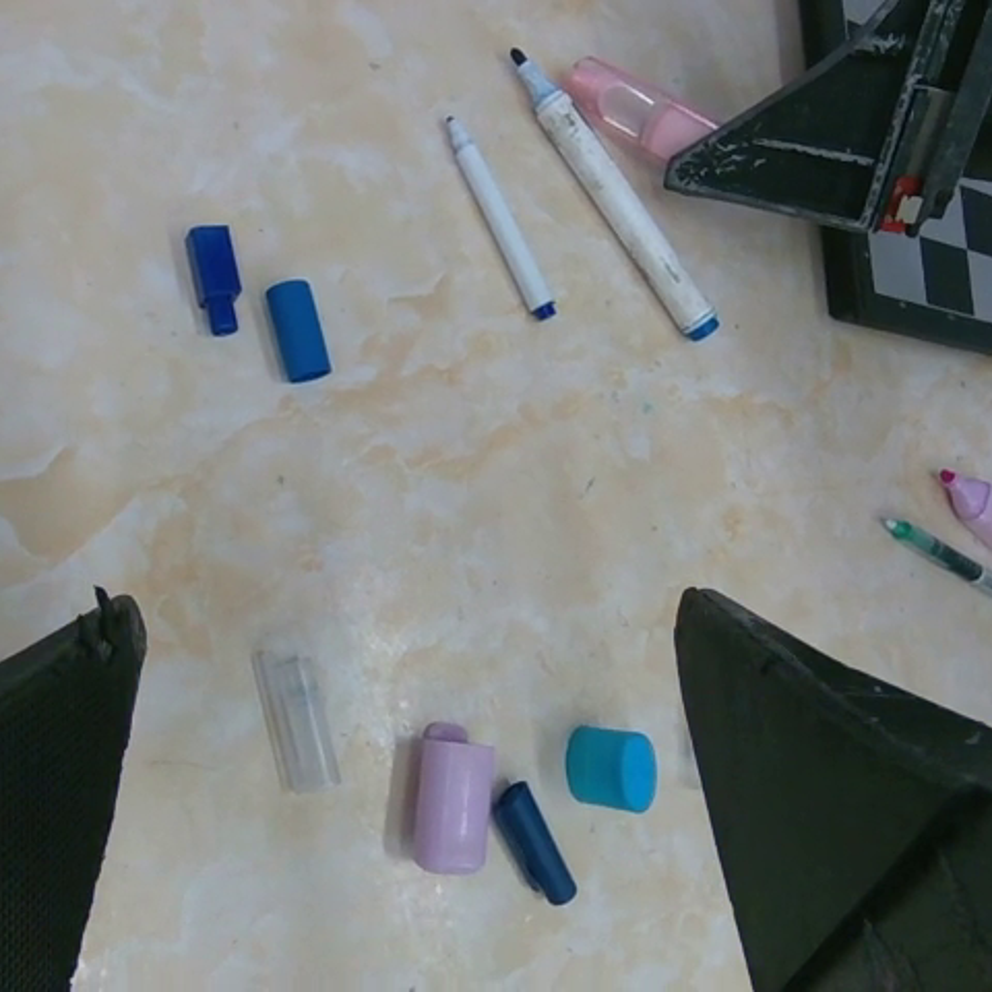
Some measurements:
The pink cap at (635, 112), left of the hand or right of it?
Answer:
right
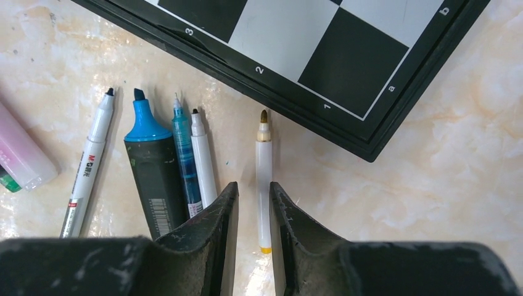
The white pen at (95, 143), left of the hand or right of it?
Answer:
left
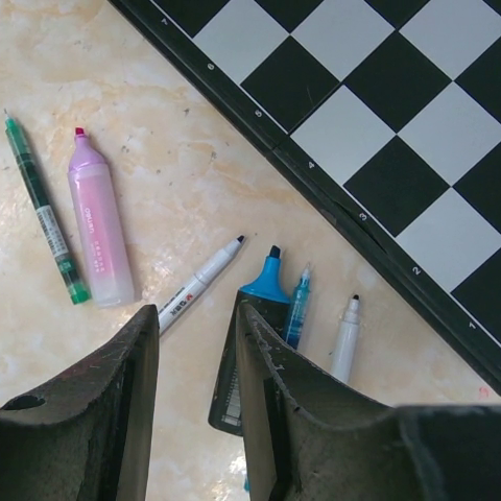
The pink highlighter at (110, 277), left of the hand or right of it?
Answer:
left
